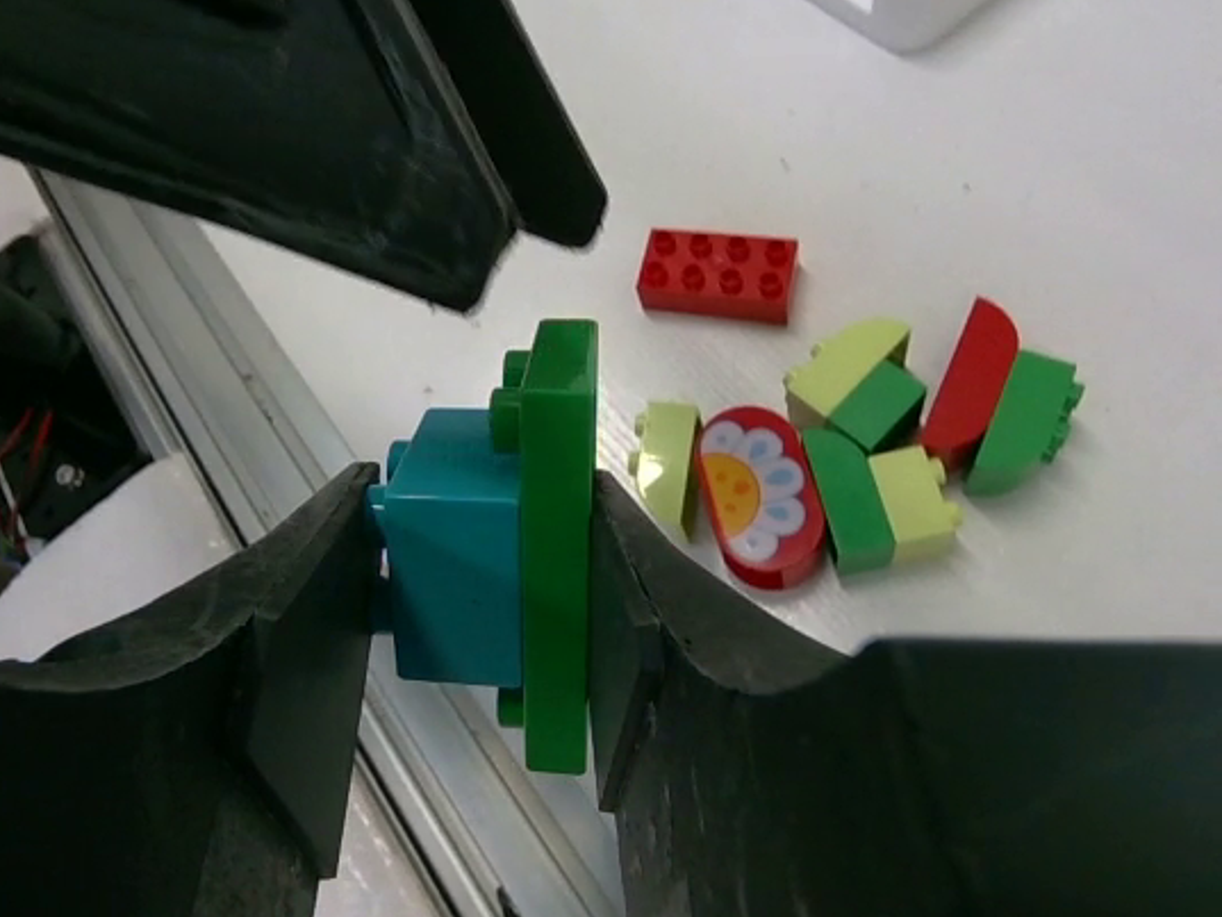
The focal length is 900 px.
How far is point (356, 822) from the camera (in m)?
0.335
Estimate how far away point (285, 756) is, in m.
0.086
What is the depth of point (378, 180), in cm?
9.8
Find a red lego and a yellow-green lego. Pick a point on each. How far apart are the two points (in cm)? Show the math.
Red lego: at (692, 271), depth ≈ 37.8 cm
Yellow-green lego: at (927, 522), depth ≈ 29.7 cm
Offset in the image plane ≈ 11.2 cm
Depth offset = 37.8 - 29.7 = 8.1 cm
Straight-line distance = √(offset in the image plane² + depth offset²) = √(11.2² + 8.1²) = 13.8 cm
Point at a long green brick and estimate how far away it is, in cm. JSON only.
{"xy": [542, 412], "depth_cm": 11.7}
